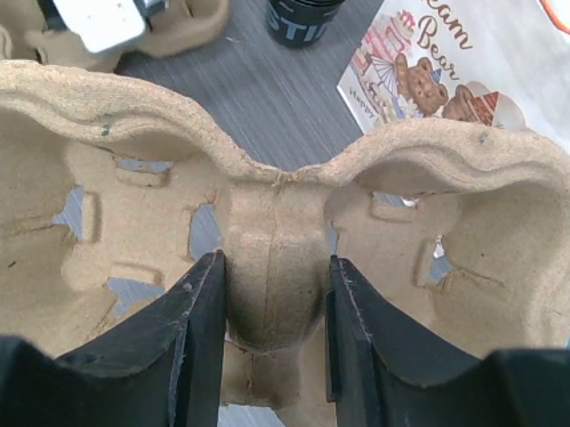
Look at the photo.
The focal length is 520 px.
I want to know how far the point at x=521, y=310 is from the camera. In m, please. 0.168
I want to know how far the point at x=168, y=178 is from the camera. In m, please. 0.179
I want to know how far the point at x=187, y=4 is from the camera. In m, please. 0.516
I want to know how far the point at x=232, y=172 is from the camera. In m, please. 0.137
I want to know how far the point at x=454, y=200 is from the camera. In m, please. 0.186
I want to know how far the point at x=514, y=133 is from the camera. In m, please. 0.142
